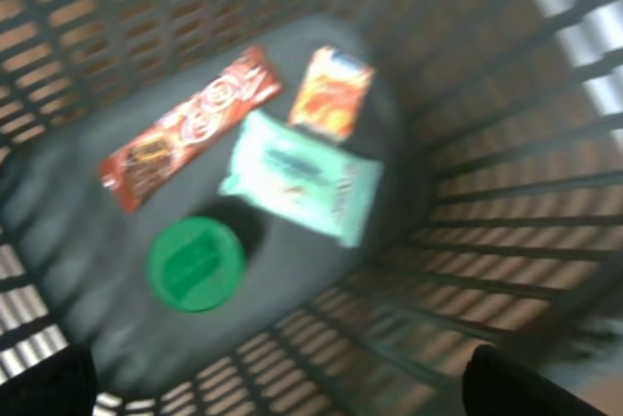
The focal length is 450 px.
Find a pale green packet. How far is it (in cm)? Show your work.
Pixel: (296, 177)
Edges: (236, 150), (370, 207)
Size in pixels = √((370 − 236)² + (207 − 150)²) = 146 px
True size ≈ 13.2 cm
Depth = focal length × true size / size in pixels = 450 × 13.2 / 146 = 40.7 cm
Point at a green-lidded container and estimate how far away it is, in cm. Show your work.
Pixel: (198, 256)
Edges: (147, 265), (244, 265)
Size in pixels = 244 − 147 = 97 px
True size ≈ 6.5 cm
Depth = focal length × true size / size in pixels = 450 × 6.5 / 97 = 30.2 cm
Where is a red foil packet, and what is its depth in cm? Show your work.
Pixel: (146, 161)
Edges: (112, 191), (269, 63)
Size in pixels = √((269 − 112)² + (191 − 63)²) = 203 px
True size ≈ 17.9 cm
Depth = focal length × true size / size in pixels = 450 × 17.9 / 203 = 39.7 cm
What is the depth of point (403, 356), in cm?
24.1
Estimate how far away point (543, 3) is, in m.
0.272
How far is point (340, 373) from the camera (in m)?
0.257
